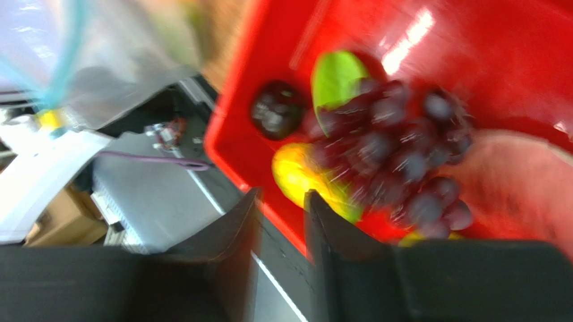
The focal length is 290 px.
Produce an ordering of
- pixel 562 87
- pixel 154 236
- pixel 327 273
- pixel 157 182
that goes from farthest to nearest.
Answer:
pixel 154 236, pixel 157 182, pixel 562 87, pixel 327 273

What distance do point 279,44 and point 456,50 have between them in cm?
16.1

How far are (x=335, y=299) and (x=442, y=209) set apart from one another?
178 mm

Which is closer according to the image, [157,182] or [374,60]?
[374,60]

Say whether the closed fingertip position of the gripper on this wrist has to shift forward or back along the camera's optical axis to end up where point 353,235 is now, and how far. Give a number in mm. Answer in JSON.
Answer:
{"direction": "back", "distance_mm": 64}

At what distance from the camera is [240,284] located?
83 mm

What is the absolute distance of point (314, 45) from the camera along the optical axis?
31.1 centimetres

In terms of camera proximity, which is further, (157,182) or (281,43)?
(157,182)

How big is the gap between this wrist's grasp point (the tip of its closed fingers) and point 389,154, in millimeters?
95

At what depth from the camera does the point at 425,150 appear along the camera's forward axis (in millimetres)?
201

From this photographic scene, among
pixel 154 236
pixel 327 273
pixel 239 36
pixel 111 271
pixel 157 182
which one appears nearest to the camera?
pixel 111 271

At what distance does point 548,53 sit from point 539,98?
0.032 meters

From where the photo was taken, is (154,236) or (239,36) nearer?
(239,36)

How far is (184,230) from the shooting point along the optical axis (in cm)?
59.0

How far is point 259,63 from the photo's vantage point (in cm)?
29.0

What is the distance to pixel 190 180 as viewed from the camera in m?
0.523

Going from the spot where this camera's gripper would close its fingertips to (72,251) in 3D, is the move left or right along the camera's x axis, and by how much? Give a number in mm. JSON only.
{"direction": "left", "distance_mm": 25}

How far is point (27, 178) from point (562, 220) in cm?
56.0

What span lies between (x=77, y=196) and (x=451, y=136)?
4.299 feet

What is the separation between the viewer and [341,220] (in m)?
0.098

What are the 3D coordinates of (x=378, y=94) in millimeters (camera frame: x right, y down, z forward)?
(70, -48, 211)

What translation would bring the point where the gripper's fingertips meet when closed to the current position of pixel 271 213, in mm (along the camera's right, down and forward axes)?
(-12, 39, 159)

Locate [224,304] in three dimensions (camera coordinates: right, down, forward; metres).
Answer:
(-0.013, 0.032, 0.064)

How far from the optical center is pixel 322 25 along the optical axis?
0.300 meters

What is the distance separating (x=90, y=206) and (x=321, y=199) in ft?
4.224

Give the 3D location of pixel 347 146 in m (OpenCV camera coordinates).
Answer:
(0.047, -0.010, 0.210)

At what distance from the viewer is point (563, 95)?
0.690 feet
